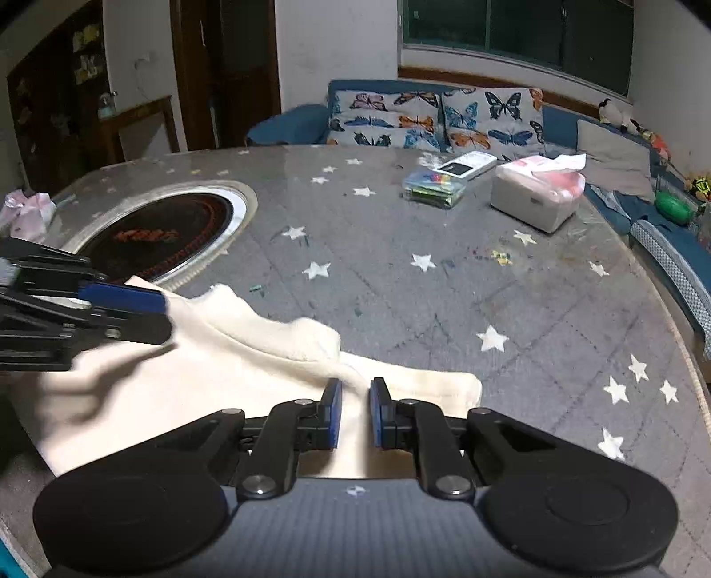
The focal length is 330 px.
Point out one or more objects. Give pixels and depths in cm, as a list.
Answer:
- tissue box (538, 191): 30.6 cm

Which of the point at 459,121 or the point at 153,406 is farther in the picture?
the point at 459,121

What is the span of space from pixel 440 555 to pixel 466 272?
252 millimetres

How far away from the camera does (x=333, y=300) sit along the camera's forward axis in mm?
242

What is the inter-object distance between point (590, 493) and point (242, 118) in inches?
113.96

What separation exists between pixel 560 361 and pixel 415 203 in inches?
9.56

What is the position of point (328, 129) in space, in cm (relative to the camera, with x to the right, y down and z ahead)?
(-14.8, -101.2, 167.8)

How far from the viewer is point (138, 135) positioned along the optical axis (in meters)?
2.100

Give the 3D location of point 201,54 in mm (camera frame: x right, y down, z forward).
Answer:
(-1239, -2060, 1873)

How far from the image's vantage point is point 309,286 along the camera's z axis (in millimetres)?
255

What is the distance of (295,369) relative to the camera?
0.523 ft

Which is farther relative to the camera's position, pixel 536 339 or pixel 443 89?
pixel 443 89

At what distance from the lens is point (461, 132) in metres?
1.605

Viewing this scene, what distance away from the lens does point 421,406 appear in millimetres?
97

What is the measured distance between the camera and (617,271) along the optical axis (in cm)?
27.4

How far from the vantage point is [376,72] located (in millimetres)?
1710

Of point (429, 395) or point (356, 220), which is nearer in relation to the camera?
point (429, 395)

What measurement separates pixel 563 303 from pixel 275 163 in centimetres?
46.0
